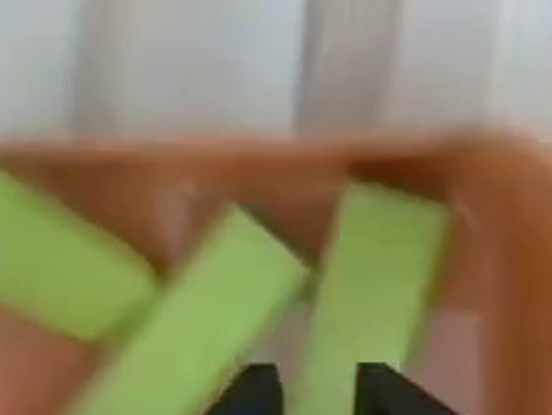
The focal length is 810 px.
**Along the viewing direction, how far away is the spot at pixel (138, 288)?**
Its depth is about 7in.

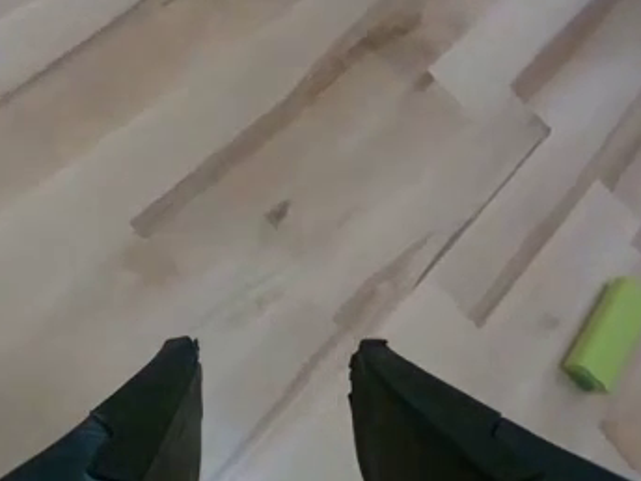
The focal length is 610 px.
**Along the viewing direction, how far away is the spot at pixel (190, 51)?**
Its depth is about 14in.

